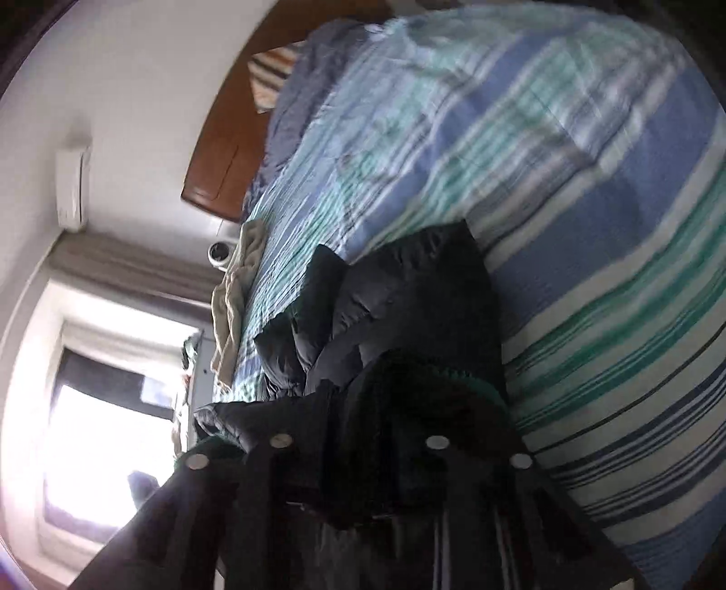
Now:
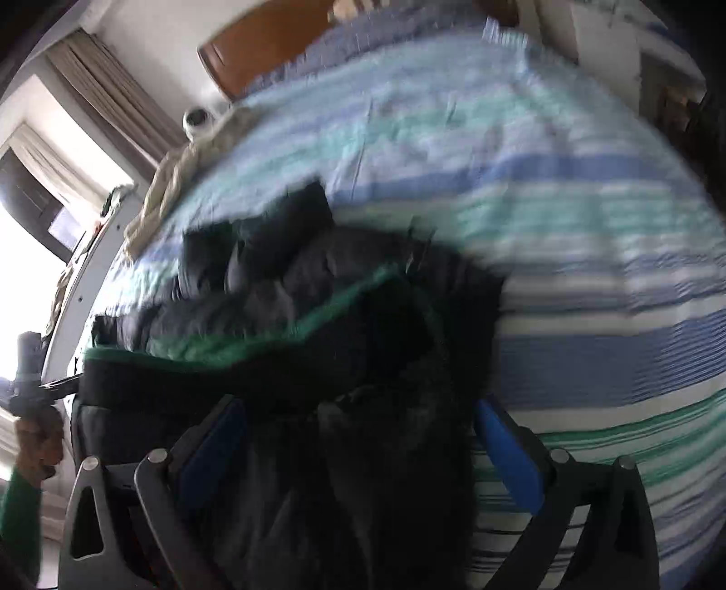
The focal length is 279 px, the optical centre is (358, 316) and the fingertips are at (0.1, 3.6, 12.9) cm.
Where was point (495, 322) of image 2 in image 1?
[484, 260]
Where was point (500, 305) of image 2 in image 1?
[479, 244]
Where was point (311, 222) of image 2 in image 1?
[333, 276]
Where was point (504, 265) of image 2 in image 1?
[471, 211]
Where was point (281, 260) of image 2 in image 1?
[326, 317]
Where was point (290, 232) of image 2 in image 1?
[322, 292]
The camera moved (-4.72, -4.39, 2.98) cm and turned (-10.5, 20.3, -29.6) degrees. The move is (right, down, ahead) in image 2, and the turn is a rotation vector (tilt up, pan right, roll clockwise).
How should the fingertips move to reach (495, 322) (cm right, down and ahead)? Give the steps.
Same point in image 1: (484, 260)
Lens distortion: small
Without the rotation = (484, 260) rotated by (10.5, -20.3, 29.6) degrees = (406, 257)
Parallax in x = 406 - 495 = -89 px
Pixels from centre = 406 - 358 = 48 px
Depth = (focal length × move right - pixels from centre × move ahead) / parallax = (279 × (-4.72) - 48 × 2.98) / (-89) = (-1316.88 - 143.04) / (-89) = -1459.92 / (-89) = 16.4 cm
Right of the camera ≈ 8.8 cm
Down from the camera ≈ 0.4 cm
From the fingertips = (right, down, depth) - fingertips = (8.8, 0.4, 16.4) - (0.1, 3.6, 12.9) = (8.7, -3.2, 3.5) cm
Between the fingers? no
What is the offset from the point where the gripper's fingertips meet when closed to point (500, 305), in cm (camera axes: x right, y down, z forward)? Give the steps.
Same point in image 1: (479, 244)
Lens distortion: small
Without the rotation = (479, 244) rotated by (10.5, -20.3, 29.6) degrees = (410, 241)
Parallax in x = 410 - 500 = -90 px
Pixels from centre = 410 - 358 = 52 px
Depth = (focal length × move right - pixels from centre × move ahead) / parallax = (279 × (-4.72) - 52 × 2.98) / (-90) = (-1316.88 - 154.96) / (-90) = -1471.84 / (-90) = 16.4 cm
Right of the camera ≈ 9.2 cm
Down from the camera ≈ -0.7 cm
From the fingertips = (right, down, depth) - fingertips = (9.2, -0.7, 16.4) - (0.1, 3.6, 12.9) = (9.1, -4.3, 3.5) cm
Between the fingers? no
